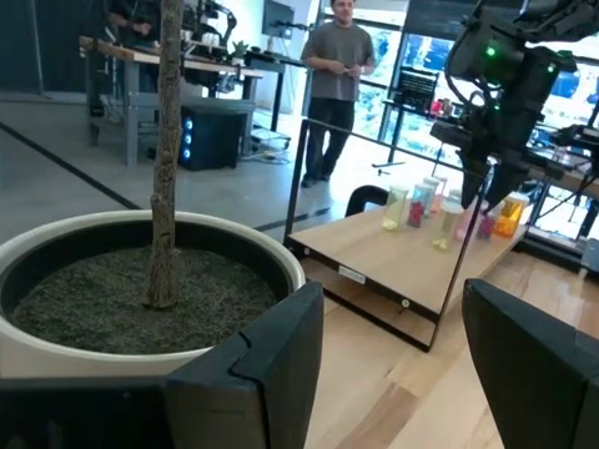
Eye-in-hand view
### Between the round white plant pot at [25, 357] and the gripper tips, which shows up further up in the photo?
The gripper tips

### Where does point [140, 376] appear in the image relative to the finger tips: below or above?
Below

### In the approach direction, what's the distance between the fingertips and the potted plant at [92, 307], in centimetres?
About 5.6 cm

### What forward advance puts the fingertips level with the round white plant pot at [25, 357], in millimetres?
About 11 mm

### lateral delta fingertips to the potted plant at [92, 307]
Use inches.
4.9 in to the left

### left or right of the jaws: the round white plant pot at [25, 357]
Left

